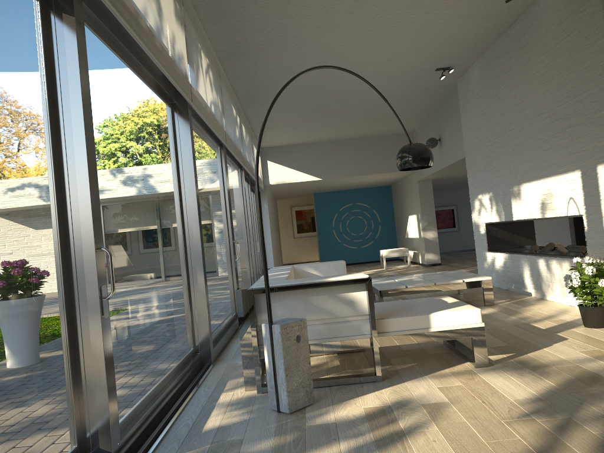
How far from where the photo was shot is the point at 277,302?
3.31 meters

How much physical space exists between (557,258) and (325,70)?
357cm

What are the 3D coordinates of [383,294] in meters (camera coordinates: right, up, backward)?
(0.88, -0.80, -5.63)

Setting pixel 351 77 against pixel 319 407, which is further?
pixel 351 77

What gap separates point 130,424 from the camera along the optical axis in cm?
254

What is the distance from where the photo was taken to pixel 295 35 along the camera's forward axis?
18.0 feet

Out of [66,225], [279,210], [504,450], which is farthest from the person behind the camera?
[279,210]

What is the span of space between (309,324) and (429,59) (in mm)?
4661

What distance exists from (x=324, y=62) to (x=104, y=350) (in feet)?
16.4

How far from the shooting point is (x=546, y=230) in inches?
392

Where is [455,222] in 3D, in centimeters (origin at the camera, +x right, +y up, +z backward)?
(477, -9, -1632)

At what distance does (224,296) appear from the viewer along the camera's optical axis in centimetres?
528

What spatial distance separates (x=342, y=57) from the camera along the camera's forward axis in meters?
6.33

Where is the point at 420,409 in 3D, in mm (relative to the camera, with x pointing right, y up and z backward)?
(605, -964, -2663)

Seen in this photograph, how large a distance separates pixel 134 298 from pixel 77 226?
0.70 m

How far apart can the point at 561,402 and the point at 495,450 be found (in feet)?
2.21

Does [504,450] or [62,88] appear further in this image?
[62,88]

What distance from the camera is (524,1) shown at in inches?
205

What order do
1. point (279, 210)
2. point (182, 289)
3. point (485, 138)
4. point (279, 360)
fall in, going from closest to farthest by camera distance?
point (279, 360) < point (182, 289) < point (485, 138) < point (279, 210)

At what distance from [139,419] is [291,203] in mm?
16580

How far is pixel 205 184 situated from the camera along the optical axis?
15.9ft

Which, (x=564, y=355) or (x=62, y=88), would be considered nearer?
(x=62, y=88)

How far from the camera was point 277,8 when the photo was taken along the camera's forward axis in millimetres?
4816
